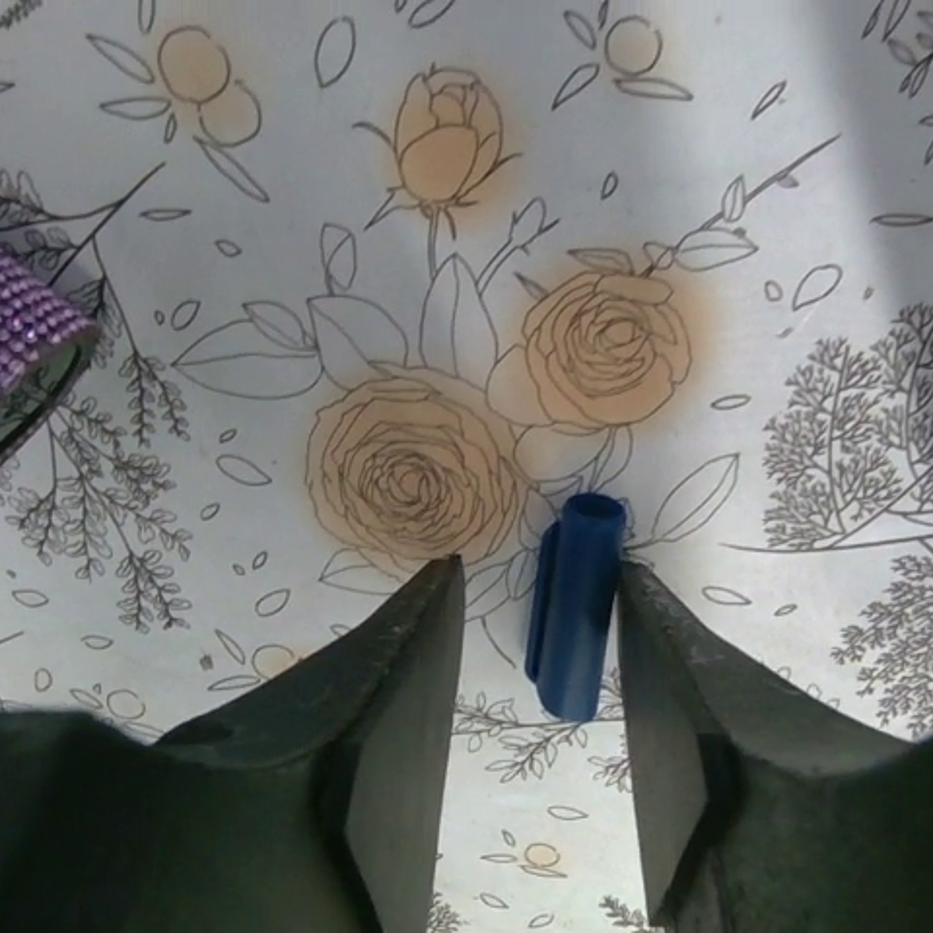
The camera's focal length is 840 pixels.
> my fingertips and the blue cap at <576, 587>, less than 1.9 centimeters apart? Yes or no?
yes
